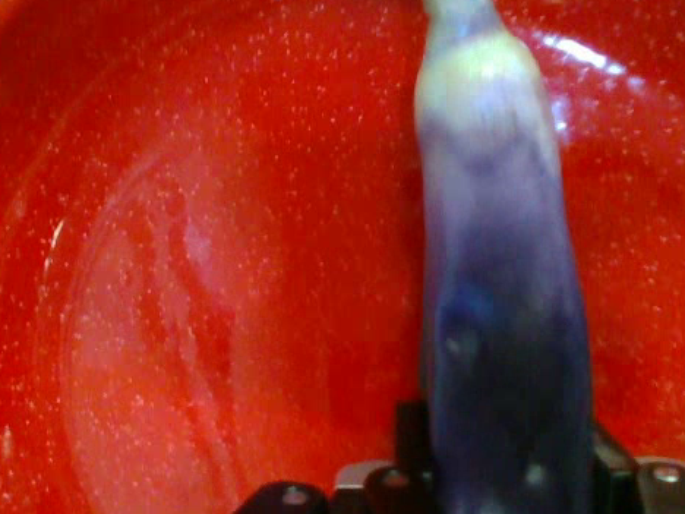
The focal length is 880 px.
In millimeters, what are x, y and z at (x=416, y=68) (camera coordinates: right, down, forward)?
(16, -41, 197)

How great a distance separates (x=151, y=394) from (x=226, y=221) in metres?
0.047

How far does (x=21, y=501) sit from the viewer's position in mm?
213

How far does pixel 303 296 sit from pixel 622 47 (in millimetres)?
89

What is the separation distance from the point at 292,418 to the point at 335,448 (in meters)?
0.013

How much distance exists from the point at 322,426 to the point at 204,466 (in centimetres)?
3.1

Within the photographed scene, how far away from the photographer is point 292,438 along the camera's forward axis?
0.697 ft

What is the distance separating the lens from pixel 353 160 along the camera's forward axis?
20.2 cm

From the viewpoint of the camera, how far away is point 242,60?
200 millimetres

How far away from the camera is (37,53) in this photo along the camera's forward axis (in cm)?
18.9

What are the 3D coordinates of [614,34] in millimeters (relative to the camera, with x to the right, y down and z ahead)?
(58, -47, 192)

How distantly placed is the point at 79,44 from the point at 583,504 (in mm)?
137

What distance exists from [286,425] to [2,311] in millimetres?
73

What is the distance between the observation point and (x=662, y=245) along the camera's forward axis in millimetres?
199

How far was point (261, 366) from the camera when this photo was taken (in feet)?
0.692

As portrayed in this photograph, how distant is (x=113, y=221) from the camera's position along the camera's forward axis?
0.687 ft

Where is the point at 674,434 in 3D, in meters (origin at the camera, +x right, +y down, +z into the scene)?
(0.076, 0.041, 0.204)

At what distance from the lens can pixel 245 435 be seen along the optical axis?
0.214 meters
